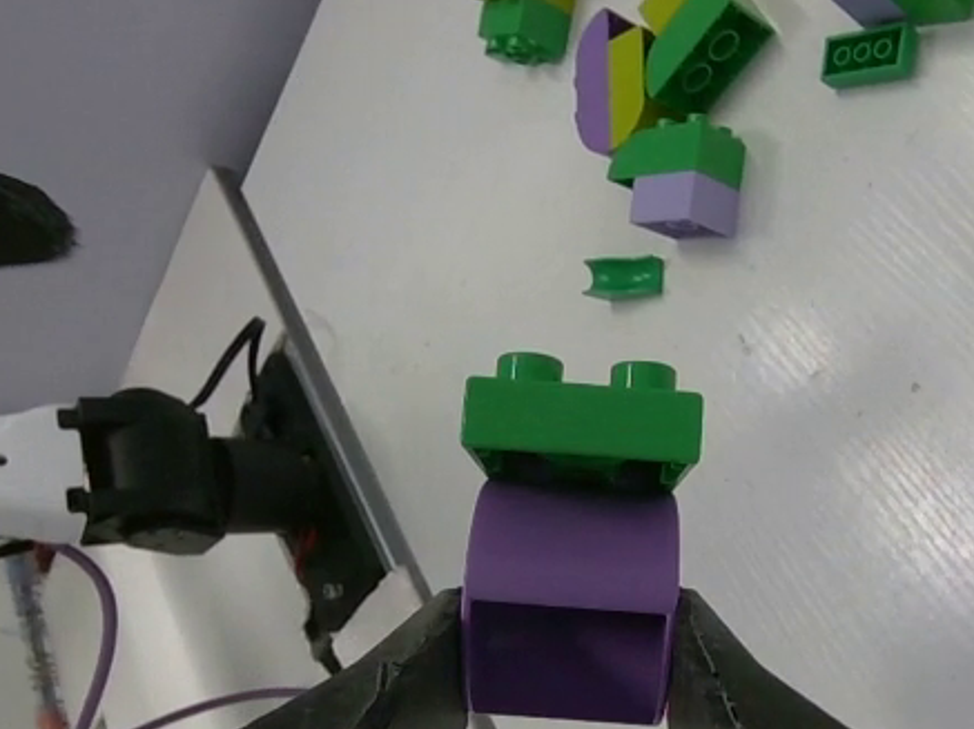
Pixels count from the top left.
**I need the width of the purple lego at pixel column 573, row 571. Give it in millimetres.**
30 mm

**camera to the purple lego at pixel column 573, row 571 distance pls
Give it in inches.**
5.0 in

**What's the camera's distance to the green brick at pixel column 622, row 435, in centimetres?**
11.4 cm

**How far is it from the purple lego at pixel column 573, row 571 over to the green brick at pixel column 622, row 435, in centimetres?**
2.4 cm

